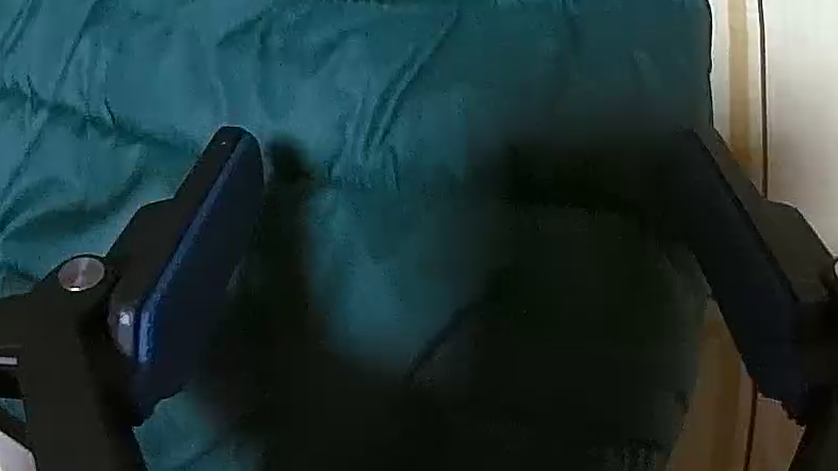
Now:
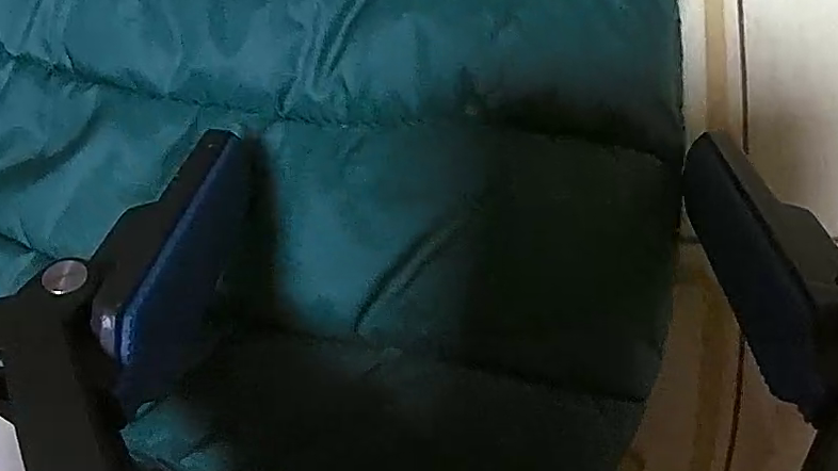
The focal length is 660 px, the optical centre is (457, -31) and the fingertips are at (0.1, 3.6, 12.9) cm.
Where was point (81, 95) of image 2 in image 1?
[123, 150]
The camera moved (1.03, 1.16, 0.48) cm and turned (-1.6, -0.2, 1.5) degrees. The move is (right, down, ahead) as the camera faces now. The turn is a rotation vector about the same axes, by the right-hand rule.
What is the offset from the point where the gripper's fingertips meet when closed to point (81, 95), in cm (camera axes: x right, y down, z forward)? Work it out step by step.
Match in image 1: (123, 150)
Lens distortion: too large to triangulate
Depth by eye ≈ 13.6 cm
Right of the camera ≈ -8.9 cm
Down from the camera ≈ 3.0 cm
Offset = (right, down, depth) - fingertips = (-8.9, 3.0, 13.6) - (0.1, 3.6, 12.9) = (-9.0, -0.6, 0.7) cm
Would the fingertips close on that exact spot? no
